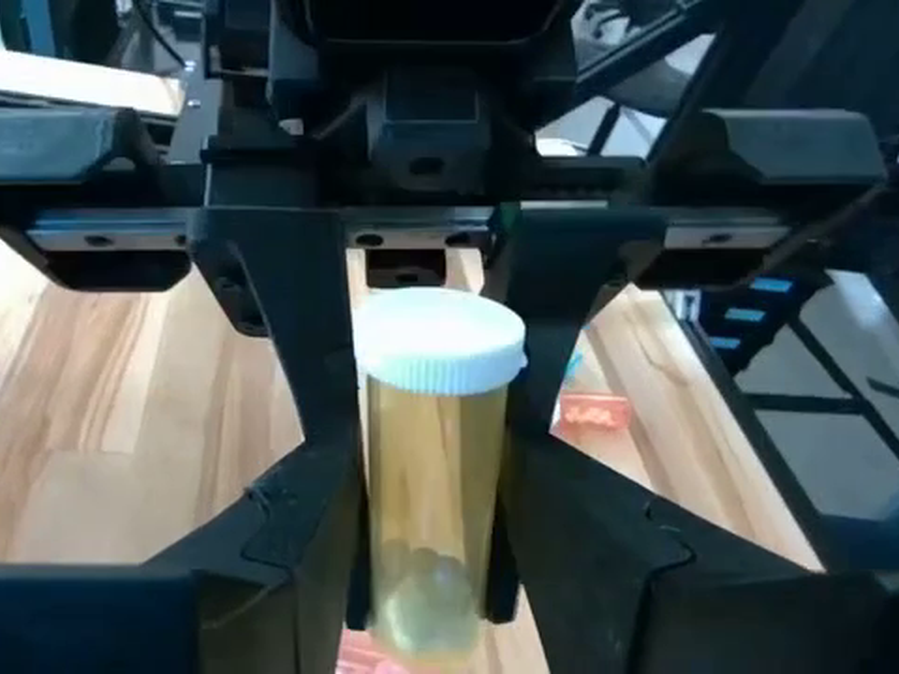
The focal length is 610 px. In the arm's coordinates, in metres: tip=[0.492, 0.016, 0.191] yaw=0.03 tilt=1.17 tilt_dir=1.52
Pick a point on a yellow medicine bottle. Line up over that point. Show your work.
Yellow medicine bottle: pixel (441, 337)
Going straight down, the gripper lands at: (440, 447)
Error right in the image ≈ -0.007 m
Error up in the image ≈ -0.002 m
Image right, in the arm's axes = (cos(yaw), sin(yaw)) = (cos(0.03), sin(0.03)) = (1.000, 0.030)
Image up, in the arm's axes = (-sin(yaw), cos(yaw)) = (-0.030, 1.000)
Move = error right · image right + error up · image up = -0.007 · (1.000, 0.030) + (-0.002) · (-0.030, 1.000) = (-0.007, -0.002) m
New position = tip + move = (0.492, 0.016) + (-0.007, -0.002) = (0.485, 0.014) m
Length of the move = √((-0.007)² + (-0.002)²) = 0.007 m
Already lined up (within 0.02 m)? 0.007 < 0.02, so yes
